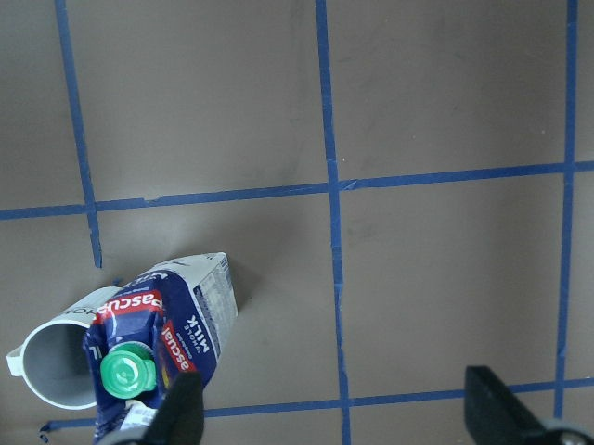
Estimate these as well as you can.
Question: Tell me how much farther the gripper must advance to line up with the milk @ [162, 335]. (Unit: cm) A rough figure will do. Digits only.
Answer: 11

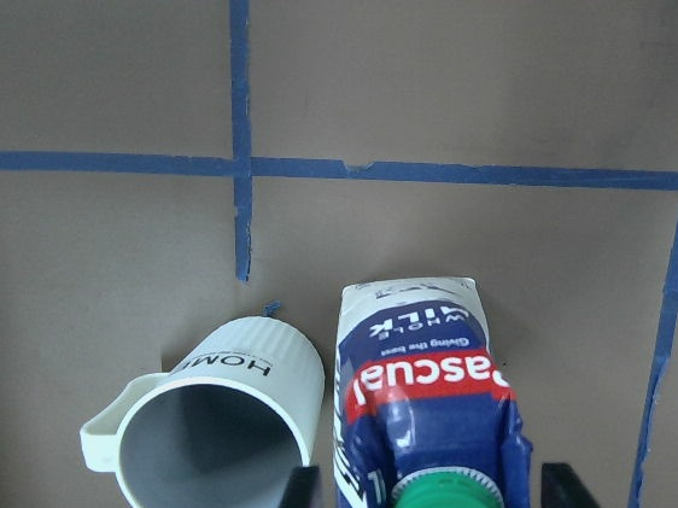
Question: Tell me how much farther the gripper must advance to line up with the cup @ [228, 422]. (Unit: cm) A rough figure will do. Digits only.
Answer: 17

